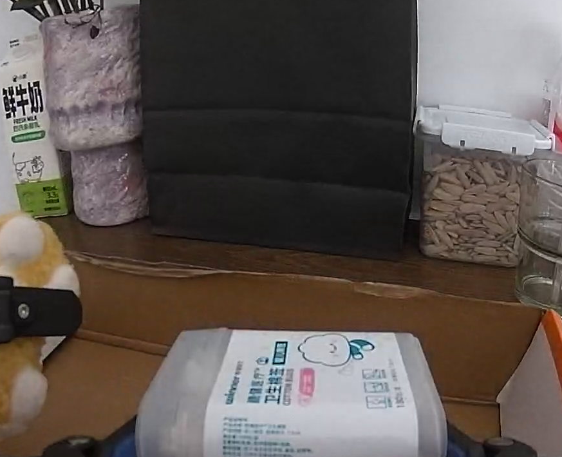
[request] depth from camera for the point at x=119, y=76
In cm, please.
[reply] Close to 45.9 centimeters.
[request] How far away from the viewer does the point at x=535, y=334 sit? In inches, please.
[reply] About 8.8 inches from the camera.
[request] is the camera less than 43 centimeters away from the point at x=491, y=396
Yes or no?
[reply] Yes
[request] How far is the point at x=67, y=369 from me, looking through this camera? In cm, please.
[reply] Approximately 29.0 centimeters.
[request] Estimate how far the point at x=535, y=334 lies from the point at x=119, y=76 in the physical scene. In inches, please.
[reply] My estimate is 17.2 inches.
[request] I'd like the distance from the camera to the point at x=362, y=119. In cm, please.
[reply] 38.8 centimeters, roughly.
